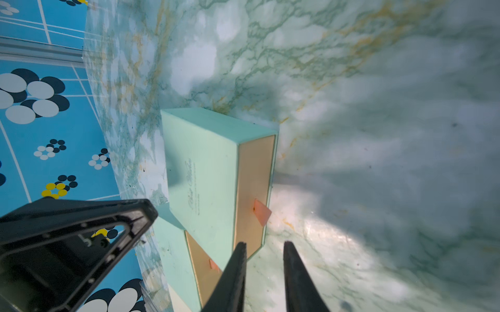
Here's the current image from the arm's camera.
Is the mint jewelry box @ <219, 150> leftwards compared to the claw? Yep.
